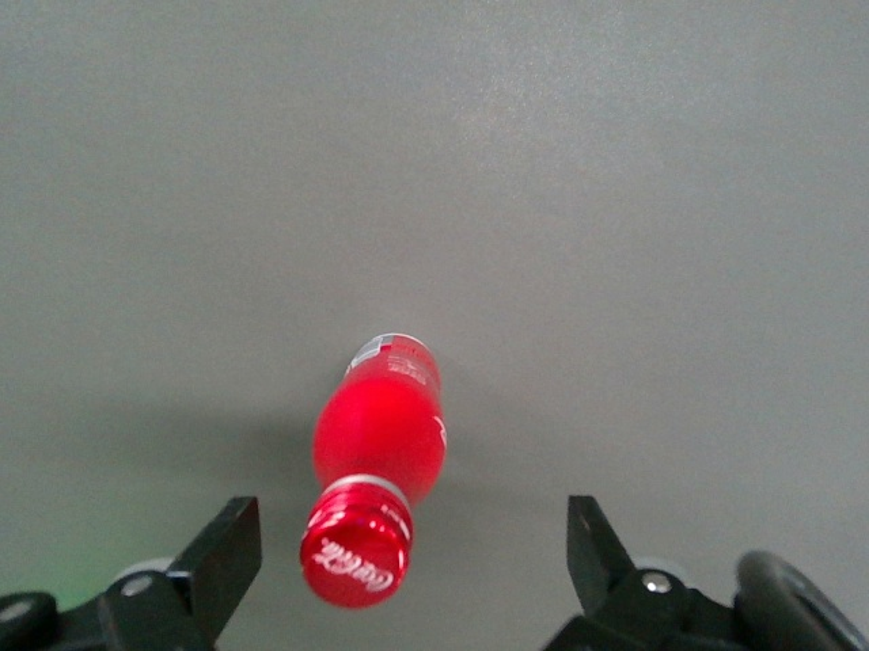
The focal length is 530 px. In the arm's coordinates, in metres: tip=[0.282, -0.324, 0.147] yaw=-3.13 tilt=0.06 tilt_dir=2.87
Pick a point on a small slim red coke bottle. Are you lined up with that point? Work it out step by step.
Small slim red coke bottle: at (382, 433)
Going straight down, the gripper lands at: (407, 505)
Error right in the image: about -0.007 m
Error up in the image: about 0.022 m
Image right, in the arm's axes = (cos(yaw), sin(yaw)) = (cos(-3.13), sin(-3.13)) = (-1.000, -0.012)
Image up, in the arm's axes = (-sin(yaw), cos(yaw)) = (0.012, -1.000)
Move = error right * image right + error up * image up = -0.007 * (-1.000, -0.012) + 0.022 * (0.012, -1.000) = (0.007, -0.022) m
Target = tip + move = (0.282, -0.324) + (0.007, -0.022) = (0.289, -0.346) m
Length of the move = sqrt(0.007^2 + (-0.022)^2) = 0.023 m
Lined up (within 0.02 m)? 0.023 >= 0.02, so no
